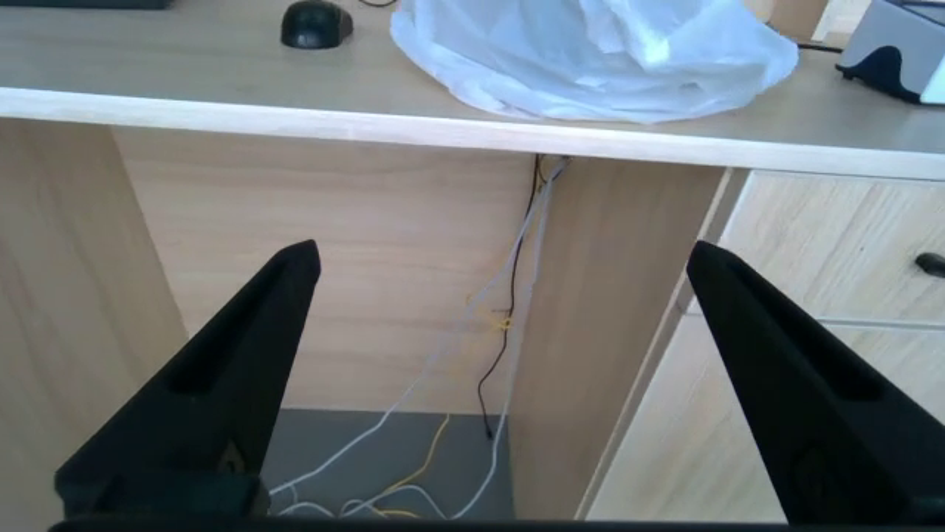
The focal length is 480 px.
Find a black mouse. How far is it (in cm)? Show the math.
Location: (332, 28)
Edge pixels: (282, 24), (352, 24)
Apparent span = 352 - 282 = 70 px
Physical span: about 6.1 cm
Depth = focal length * physical span / apparent span = 480 * 6.1 / 70 = 41.8 cm
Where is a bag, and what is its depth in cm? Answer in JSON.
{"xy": [647, 61], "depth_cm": 25.5}
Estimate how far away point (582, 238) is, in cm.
67.1
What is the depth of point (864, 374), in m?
0.084
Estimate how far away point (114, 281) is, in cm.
82.0
